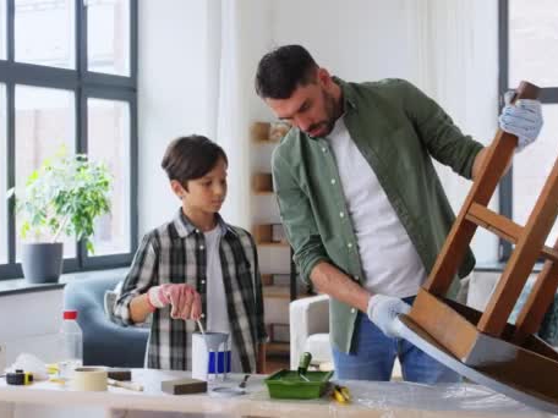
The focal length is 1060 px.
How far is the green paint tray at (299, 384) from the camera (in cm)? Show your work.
Edges: (265, 383), (330, 384)
Real size: about 14.7 cm
Size in the image = sqrt((330 - 265)^2 + (384 - 383)^2) = 65 px
Depth = focal length * real size / size in the image = 1060 * 14.7 / 65 = 239.7 cm
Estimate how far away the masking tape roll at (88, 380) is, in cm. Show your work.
Edges: (69, 378), (107, 379)
Real size: about 9.1 cm
Size in the image = sqrt((107 - 69)^2 + (379 - 378)^2) = 38 px
Depth = focal length * real size / size in the image = 1060 * 9.1 / 38 = 253.8 cm
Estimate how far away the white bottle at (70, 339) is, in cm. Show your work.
Edges: (68, 309), (68, 375)
Real size: about 18.0 cm
Size in the image = 375 - 309 = 66 px
Depth = focal length * real size / size in the image = 1060 * 18.0 / 66 = 289.1 cm
